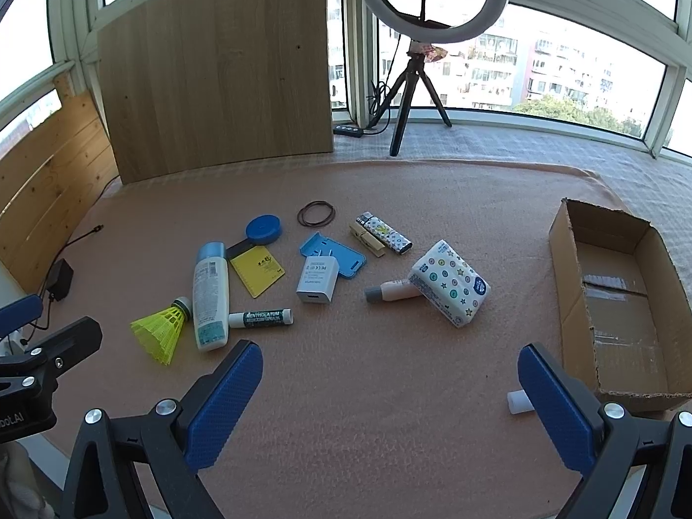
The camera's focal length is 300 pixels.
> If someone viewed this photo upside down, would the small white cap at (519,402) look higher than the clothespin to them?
yes
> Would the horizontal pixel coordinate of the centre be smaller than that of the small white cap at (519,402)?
yes
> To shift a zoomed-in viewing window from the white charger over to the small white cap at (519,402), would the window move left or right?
right
